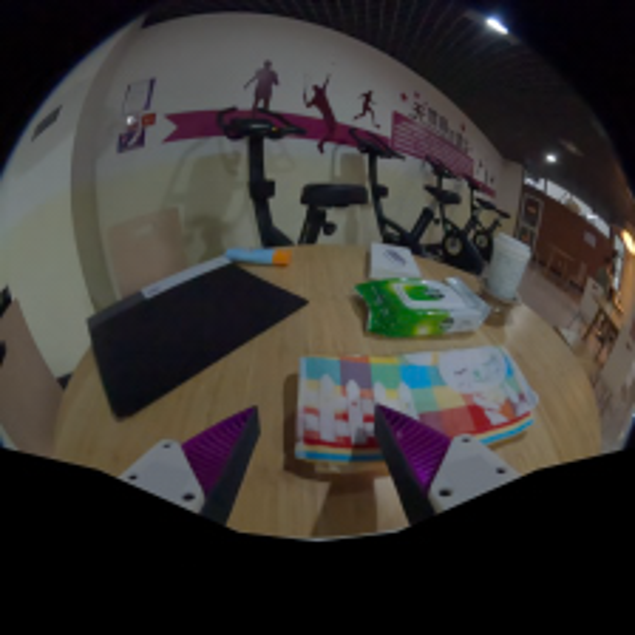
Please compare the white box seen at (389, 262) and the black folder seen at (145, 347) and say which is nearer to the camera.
black folder
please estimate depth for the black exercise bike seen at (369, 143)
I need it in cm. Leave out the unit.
167.8
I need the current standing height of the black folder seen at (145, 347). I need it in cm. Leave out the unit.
2.0
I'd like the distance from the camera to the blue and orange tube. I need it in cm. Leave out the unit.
51.0
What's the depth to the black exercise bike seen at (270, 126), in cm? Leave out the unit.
105.2
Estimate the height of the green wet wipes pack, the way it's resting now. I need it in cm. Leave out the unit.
4.2
